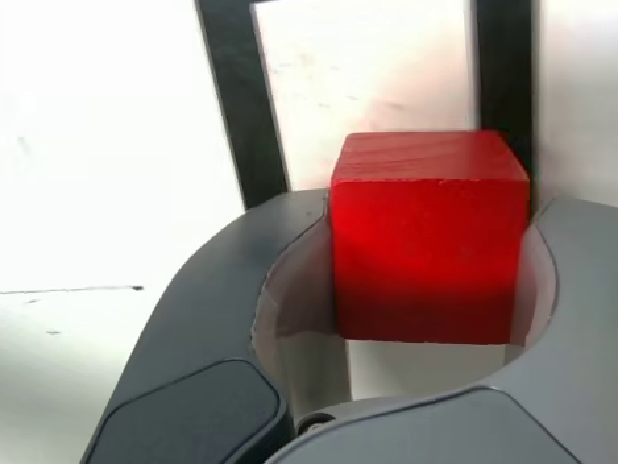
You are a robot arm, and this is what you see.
viewer distance to the red cube at 431,233 = 106 millimeters
the surface at 186,388 depth estimate = 72 millimeters
which nearer the surface at 194,23 vs the surface at 592,5 = the surface at 592,5
the surface at 108,75 depth (from camera) = 172 millimeters
